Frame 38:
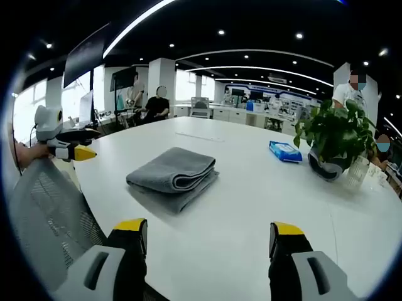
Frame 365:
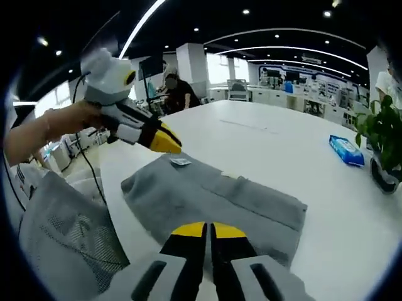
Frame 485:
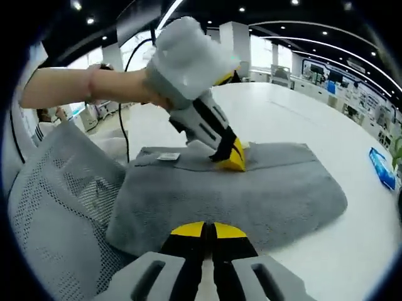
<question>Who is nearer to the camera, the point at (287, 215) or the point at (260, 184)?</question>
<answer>the point at (287, 215)</answer>
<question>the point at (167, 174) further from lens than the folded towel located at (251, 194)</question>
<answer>yep</answer>
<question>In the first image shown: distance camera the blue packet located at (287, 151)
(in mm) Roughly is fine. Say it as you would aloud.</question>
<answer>four hundred seventy-two millimetres</answer>
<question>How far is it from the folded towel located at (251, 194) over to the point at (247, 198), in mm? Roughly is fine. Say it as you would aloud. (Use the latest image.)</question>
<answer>nine millimetres</answer>
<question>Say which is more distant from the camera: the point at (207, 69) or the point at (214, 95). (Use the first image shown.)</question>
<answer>the point at (214, 95)</answer>
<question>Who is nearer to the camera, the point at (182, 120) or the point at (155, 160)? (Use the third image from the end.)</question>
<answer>the point at (155, 160)</answer>
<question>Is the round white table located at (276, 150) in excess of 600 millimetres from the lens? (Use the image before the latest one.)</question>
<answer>nope</answer>
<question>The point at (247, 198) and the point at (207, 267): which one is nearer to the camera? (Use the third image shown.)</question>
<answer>the point at (207, 267)</answer>
